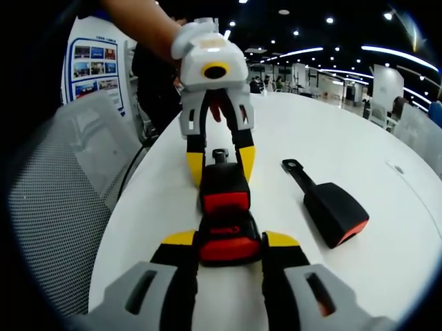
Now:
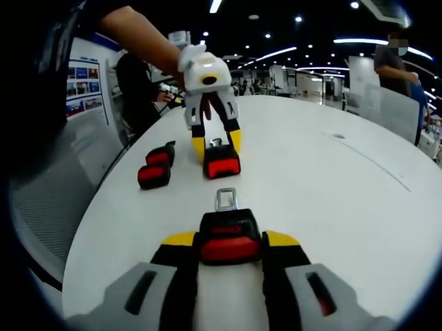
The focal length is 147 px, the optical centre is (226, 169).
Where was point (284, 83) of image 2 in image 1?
[306, 83]
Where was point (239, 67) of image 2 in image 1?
[262, 61]
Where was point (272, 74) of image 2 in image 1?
[295, 72]
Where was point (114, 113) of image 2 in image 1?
[130, 96]
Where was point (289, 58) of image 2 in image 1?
[313, 58]
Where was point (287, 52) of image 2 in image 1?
[313, 51]
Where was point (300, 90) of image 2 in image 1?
[321, 91]
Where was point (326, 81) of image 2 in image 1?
[347, 86]
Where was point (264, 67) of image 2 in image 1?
[287, 64]
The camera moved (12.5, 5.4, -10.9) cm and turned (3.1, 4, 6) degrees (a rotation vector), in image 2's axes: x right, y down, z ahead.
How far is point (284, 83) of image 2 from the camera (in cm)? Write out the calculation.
In image 1: (306, 83)
Lens distortion: too large to triangulate
Depth: about 506.4 cm
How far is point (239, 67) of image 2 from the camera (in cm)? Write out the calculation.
In image 1: (262, 61)
Lens distortion: too large to triangulate
Depth: about 543.2 cm
